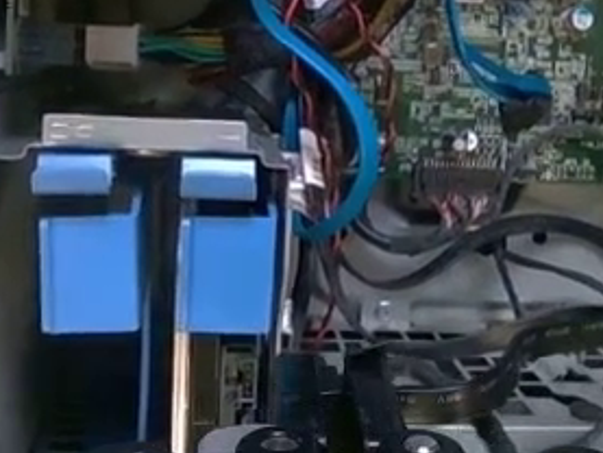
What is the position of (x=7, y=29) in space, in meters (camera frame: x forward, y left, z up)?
(0.188, 0.066, 0.044)

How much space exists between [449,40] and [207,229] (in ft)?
0.547

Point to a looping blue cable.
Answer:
(349, 101)

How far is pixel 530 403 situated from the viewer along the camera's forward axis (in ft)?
0.943

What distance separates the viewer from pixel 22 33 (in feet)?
0.626

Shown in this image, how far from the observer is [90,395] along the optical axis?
0.304 meters

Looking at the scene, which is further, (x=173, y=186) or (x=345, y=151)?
(x=345, y=151)

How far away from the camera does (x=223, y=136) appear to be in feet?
0.608

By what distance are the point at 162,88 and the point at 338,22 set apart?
2.30 inches

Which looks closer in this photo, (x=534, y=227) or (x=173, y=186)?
(x=173, y=186)

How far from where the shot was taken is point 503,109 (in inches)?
12.94

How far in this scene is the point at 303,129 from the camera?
0.880 feet

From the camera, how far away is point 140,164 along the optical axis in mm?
192

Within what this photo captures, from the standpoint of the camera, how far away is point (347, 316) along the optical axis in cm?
34.7

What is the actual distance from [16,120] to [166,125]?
38 mm

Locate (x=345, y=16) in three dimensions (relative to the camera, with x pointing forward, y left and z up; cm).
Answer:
(26.2, -1.3, 6.5)
